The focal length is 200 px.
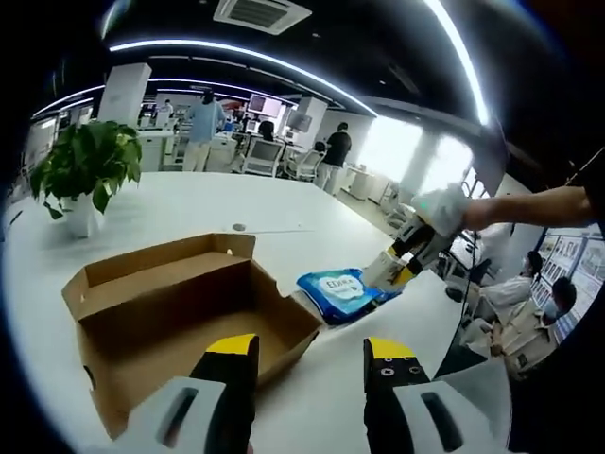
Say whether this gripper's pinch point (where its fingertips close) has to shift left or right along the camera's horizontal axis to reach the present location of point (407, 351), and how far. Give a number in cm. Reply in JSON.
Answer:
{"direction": "right", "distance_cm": 5.3}

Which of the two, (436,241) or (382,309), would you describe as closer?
(436,241)

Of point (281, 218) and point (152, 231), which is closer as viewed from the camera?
point (152, 231)

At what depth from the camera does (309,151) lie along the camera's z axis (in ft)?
8.918

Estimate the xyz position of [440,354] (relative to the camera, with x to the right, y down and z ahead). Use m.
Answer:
(0.317, 0.266, 0.356)

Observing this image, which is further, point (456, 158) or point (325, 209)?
point (456, 158)

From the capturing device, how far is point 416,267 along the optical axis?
0.983 feet

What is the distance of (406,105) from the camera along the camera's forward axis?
308.4 cm

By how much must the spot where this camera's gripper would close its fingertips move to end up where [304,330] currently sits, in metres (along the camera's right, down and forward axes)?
(-0.006, 0.070, 0.139)

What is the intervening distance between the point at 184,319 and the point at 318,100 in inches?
234.56

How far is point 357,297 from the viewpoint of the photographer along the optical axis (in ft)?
1.310

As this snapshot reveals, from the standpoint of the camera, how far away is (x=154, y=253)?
289mm

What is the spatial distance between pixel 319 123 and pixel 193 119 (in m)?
4.188

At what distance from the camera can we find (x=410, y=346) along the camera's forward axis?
1.183 ft

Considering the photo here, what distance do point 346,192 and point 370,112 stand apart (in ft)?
7.343

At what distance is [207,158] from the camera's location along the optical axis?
2.286 metres

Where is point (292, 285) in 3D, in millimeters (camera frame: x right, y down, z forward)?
(-39, 86, 421)

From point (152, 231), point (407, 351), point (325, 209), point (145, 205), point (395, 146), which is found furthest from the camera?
point (395, 146)

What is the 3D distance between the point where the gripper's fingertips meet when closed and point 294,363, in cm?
19.7

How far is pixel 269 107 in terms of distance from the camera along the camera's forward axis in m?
2.507

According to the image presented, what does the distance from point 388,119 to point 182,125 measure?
172.16 inches

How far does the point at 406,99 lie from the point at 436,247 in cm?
440.0

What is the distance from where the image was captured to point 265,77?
142.23 inches

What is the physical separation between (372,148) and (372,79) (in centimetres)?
182.0

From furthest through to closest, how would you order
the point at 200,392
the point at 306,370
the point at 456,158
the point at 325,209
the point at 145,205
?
the point at 456,158 > the point at 325,209 > the point at 145,205 > the point at 306,370 > the point at 200,392

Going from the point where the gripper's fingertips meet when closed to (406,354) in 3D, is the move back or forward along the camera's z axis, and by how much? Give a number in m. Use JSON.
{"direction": "back", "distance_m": 0.042}

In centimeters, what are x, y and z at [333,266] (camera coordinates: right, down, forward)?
(6.0, 5.7, 53.5)
